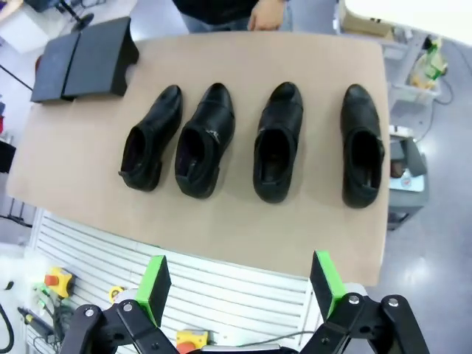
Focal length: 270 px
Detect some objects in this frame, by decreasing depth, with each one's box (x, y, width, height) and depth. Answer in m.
- black leather shoe: [175, 83, 60, 115]; 0.523 m
- black leather shoe: [119, 85, 63, 106]; 0.518 m
- black leather shoe: [253, 82, 50, 121]; 0.479 m
- black leather shoe: [341, 84, 43, 124]; 0.455 m

